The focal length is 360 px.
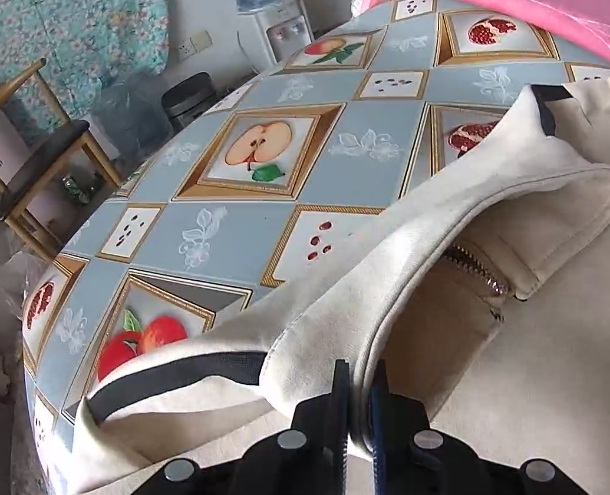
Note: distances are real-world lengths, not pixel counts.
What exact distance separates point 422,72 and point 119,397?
0.38 meters

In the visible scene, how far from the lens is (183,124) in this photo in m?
1.41

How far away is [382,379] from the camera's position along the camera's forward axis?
10.0cm

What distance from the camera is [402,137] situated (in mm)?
276

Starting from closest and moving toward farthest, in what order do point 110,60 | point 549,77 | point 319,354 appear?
point 319,354, point 549,77, point 110,60

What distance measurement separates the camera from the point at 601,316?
0.12 m

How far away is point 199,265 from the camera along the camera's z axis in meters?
0.26

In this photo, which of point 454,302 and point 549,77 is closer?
point 454,302

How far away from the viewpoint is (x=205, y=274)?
0.817 feet

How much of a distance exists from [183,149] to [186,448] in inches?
12.28

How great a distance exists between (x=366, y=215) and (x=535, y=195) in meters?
0.11

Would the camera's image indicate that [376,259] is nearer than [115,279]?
Yes

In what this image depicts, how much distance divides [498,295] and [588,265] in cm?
6.1

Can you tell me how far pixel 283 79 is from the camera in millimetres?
412

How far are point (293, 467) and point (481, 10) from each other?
1.659ft

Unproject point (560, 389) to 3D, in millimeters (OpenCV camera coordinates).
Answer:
(106, 58, 115)

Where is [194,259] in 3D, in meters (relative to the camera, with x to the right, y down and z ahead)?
(-0.083, 0.007, 0.263)

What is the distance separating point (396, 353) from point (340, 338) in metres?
0.02

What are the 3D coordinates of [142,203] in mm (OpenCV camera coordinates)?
(-167, -47, 343)

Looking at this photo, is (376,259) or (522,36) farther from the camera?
(522,36)

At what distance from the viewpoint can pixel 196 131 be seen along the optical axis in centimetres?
39.7

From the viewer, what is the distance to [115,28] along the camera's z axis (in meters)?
1.28

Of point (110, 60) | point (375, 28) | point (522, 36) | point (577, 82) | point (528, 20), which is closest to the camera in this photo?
point (577, 82)
